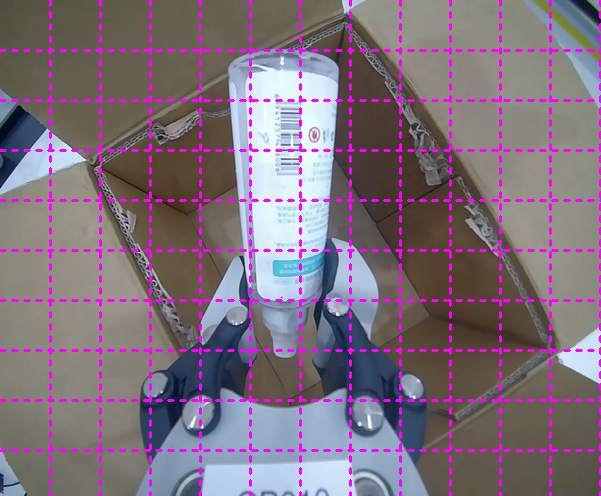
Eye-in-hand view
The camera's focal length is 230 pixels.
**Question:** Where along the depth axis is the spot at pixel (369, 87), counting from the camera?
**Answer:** 17.9 cm

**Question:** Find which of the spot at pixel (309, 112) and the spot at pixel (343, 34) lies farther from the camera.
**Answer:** the spot at pixel (343, 34)

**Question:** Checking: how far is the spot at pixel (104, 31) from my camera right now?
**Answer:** 10.1 cm

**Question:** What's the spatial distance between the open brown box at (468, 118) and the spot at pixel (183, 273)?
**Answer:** 26.8 cm

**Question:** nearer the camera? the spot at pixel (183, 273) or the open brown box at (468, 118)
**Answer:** the open brown box at (468, 118)

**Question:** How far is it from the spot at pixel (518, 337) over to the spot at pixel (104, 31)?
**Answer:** 33.6 cm

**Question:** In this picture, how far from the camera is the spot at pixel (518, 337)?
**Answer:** 16.9 cm

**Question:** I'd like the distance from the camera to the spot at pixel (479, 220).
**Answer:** 15.4 cm

